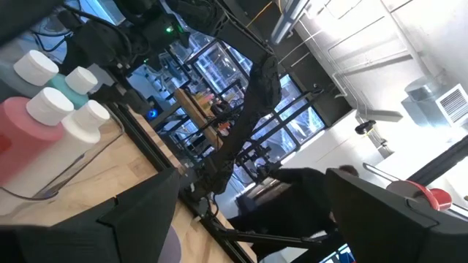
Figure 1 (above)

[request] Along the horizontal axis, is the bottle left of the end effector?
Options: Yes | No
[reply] Yes
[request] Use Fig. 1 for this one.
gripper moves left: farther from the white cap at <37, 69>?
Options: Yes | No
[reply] No
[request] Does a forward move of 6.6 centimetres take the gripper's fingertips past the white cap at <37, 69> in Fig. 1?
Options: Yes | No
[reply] No
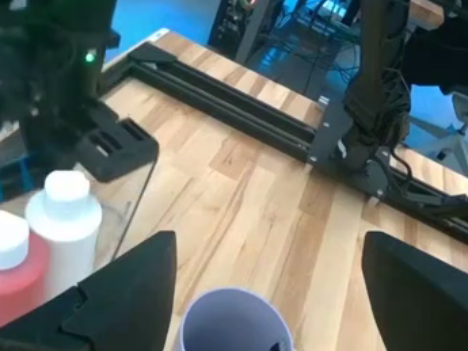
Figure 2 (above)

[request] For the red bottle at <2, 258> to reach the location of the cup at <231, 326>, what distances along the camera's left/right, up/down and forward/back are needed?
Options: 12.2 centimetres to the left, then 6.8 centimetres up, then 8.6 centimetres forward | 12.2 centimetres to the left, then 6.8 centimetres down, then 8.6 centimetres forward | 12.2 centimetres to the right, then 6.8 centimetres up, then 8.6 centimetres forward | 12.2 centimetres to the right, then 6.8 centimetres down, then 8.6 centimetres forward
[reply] 12.2 centimetres to the right, then 6.8 centimetres down, then 8.6 centimetres forward
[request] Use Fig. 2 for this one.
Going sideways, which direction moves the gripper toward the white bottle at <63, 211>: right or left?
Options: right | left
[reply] left
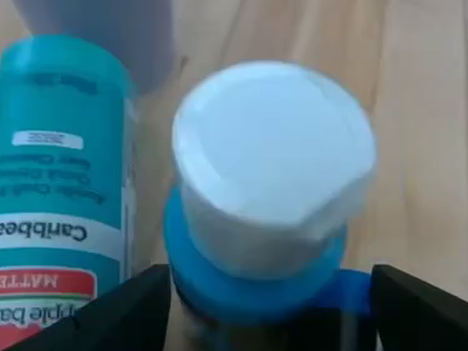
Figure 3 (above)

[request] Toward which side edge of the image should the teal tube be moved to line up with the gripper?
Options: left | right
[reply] right
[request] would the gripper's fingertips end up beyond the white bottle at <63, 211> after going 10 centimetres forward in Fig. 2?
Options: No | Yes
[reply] No
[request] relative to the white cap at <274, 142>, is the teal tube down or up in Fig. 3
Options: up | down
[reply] down
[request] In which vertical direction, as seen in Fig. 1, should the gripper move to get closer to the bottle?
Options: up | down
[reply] up
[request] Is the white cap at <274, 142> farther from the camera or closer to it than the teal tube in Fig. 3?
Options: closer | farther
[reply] closer
